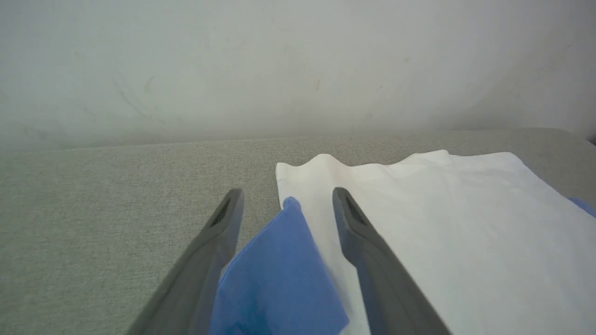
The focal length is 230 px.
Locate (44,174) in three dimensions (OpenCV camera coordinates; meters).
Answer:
(-0.265, 0.013, 0.228)

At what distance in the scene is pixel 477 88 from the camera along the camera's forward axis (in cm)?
39.5

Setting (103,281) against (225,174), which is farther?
(225,174)

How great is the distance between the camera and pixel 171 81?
30.1 centimetres

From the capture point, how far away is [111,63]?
0.875ft

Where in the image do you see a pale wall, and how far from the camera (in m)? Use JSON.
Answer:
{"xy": [279, 70], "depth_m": 0.311}

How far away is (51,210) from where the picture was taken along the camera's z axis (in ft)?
0.67

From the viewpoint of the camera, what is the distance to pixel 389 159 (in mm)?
283

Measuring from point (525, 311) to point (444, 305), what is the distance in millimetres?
75

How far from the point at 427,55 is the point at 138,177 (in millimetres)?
404

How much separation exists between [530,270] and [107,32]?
49.0 cm

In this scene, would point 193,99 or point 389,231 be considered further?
point 193,99

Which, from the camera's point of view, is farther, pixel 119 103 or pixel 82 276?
pixel 119 103

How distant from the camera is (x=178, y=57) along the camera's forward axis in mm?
276

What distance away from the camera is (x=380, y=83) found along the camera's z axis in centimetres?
35.4

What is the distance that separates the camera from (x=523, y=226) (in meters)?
0.23

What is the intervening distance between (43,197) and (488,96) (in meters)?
0.66

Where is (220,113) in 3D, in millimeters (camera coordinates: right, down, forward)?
(-119, -76, 357)
